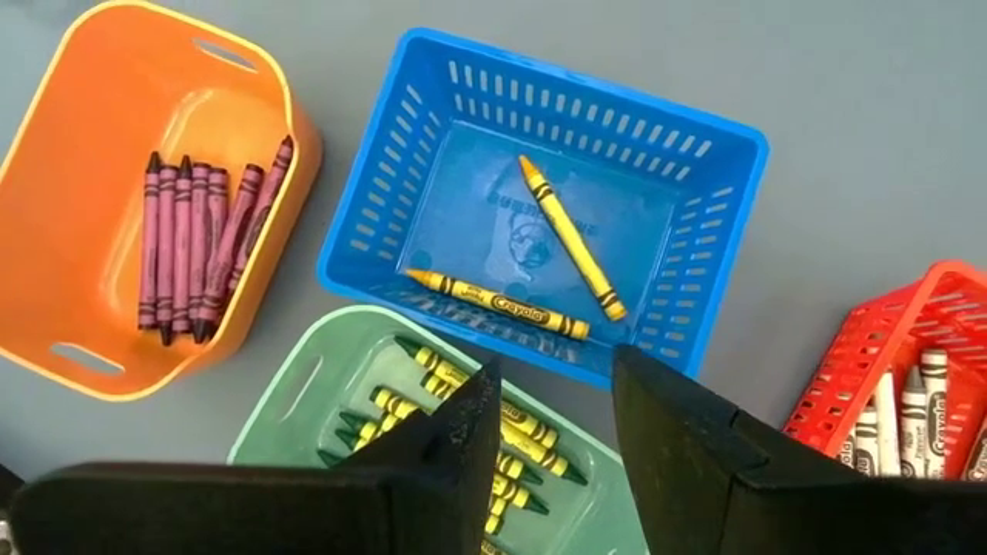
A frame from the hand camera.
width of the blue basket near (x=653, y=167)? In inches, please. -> 5.9 in
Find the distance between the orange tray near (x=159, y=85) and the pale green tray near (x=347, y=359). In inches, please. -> 6.4 in
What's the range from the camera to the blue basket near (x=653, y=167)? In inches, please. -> 9.3 in
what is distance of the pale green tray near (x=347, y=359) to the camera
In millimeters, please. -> 233 mm
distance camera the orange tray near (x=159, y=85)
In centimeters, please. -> 24.2 cm
